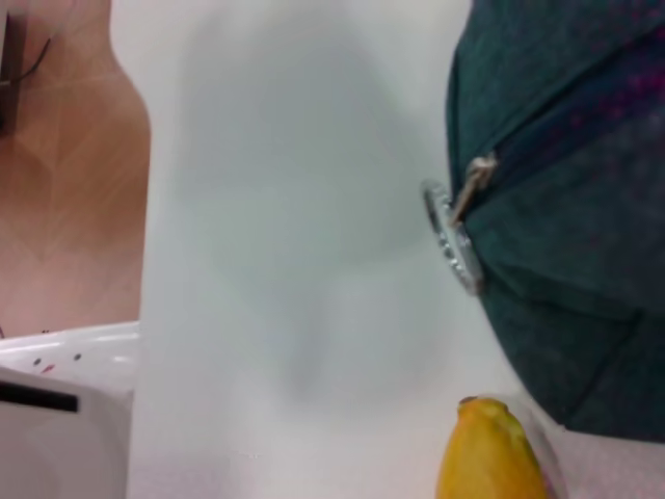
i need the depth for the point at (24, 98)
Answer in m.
1.285 meters

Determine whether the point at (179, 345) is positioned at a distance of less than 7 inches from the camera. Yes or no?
No

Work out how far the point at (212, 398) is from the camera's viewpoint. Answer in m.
0.241 meters

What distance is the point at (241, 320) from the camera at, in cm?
24.8 centimeters

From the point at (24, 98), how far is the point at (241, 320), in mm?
1244 millimeters

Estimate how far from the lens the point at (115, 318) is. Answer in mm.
1109 millimeters

